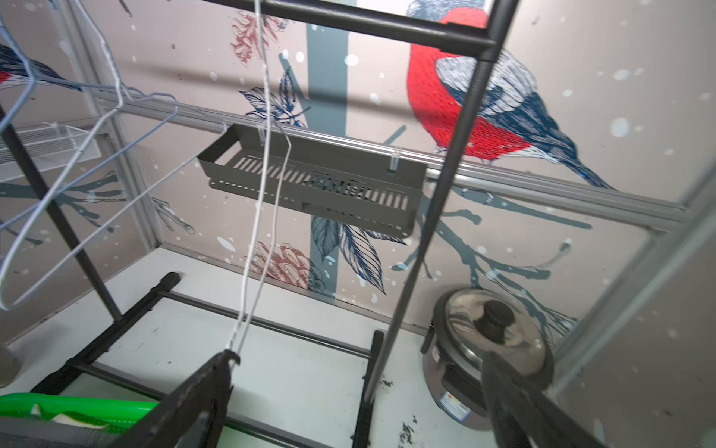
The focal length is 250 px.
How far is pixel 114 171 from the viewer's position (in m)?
0.704

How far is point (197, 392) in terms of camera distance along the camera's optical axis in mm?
75

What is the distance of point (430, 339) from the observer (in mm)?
518

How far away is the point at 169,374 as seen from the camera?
51.3 centimetres

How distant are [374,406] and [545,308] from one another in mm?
428

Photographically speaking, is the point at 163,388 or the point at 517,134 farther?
the point at 163,388

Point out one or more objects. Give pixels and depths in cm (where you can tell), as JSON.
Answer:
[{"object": "lidded pot", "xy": [491, 338], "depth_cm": 43.6}, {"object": "white hanger", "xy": [247, 270]}]

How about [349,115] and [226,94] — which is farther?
[226,94]

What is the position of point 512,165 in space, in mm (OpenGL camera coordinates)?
(284, 95, -457)

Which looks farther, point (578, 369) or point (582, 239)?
point (578, 369)

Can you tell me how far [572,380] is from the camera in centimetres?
56.3

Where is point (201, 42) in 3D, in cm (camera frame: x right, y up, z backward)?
(-32.1, 34.7, -52.1)

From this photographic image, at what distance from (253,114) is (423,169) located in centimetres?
39.7

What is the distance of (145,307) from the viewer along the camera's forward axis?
0.614 metres

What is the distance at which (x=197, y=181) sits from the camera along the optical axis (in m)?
0.701

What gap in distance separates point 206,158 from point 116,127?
42.6 cm

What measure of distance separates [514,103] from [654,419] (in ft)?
1.650

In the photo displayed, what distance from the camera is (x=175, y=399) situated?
0.070 m
